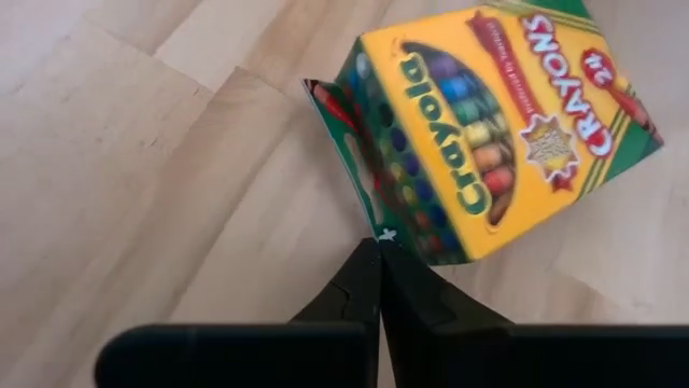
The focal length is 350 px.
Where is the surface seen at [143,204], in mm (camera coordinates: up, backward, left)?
(-2, -95, 56)

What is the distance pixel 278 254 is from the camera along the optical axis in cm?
10.2

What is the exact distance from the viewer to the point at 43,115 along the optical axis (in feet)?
0.305

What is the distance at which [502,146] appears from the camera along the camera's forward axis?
0.099 meters

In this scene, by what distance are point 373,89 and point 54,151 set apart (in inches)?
3.44

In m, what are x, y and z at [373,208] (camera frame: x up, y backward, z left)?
(-0.004, -0.109, -0.008)

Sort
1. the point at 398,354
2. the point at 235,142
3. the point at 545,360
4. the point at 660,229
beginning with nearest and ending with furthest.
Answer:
the point at 545,360
the point at 398,354
the point at 235,142
the point at 660,229

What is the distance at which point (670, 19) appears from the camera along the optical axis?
18.7 centimetres

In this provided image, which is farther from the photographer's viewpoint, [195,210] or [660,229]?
[660,229]

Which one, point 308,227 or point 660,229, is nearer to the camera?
point 308,227

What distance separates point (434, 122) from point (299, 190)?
45 millimetres

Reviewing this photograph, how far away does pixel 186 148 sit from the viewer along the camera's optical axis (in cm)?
10.2

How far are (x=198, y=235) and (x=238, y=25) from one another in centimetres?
7.0

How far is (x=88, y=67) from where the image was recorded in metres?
0.099

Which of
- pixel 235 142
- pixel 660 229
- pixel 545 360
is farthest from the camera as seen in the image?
pixel 660 229

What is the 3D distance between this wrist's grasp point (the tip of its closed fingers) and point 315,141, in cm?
4.2

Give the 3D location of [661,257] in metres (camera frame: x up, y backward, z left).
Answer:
(-0.025, -0.145, -0.132)

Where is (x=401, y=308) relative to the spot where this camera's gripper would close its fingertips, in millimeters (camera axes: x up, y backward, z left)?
(-5, 34, -1)

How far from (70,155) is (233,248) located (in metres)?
0.050

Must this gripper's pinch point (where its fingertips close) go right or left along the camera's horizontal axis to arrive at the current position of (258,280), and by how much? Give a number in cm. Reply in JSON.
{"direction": "left", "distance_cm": 3.5}

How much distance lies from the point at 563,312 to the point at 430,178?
0.080 meters

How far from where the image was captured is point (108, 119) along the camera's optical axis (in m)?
0.097

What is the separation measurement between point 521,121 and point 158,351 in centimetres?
10.5

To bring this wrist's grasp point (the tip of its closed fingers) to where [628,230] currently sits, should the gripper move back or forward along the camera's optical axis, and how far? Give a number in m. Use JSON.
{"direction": "forward", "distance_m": 0.034}

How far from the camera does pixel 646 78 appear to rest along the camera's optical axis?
170 mm

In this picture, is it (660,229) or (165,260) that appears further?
(660,229)

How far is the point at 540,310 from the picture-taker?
4.82 inches
